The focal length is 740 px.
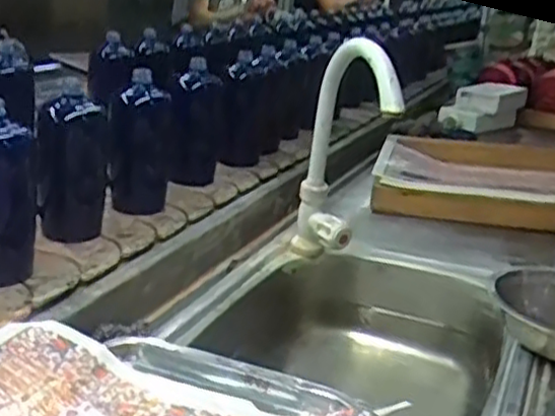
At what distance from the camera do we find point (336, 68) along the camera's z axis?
0.85 meters

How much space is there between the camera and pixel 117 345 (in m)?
0.69

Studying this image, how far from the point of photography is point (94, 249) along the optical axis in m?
0.90

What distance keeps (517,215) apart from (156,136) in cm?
55.5

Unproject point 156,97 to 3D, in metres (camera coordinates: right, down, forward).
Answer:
(-0.166, -0.151, 1.012)

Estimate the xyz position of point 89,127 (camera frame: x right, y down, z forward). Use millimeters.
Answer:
(-234, -100, 915)

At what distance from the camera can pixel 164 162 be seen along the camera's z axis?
1.11 meters

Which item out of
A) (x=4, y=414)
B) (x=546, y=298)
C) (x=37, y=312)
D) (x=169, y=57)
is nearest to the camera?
(x=4, y=414)

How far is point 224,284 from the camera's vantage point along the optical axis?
34.73 inches

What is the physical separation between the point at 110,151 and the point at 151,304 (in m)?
0.25

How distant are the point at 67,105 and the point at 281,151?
56.8 cm

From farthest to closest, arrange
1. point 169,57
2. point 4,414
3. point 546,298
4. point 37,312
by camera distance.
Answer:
point 169,57, point 546,298, point 37,312, point 4,414

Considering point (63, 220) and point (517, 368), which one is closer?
point (517, 368)

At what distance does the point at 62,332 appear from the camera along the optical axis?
26.64 inches

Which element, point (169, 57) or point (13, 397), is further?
point (169, 57)

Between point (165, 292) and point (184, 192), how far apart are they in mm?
298

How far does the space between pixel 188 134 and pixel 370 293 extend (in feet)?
1.24

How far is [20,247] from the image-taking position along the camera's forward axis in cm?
79.8

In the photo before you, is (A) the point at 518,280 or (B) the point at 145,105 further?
(B) the point at 145,105

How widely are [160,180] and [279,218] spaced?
19.9 centimetres

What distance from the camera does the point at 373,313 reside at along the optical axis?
102.1 cm

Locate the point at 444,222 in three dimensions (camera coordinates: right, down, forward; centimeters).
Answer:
(26.9, 2.4, 119.6)

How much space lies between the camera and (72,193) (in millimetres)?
919
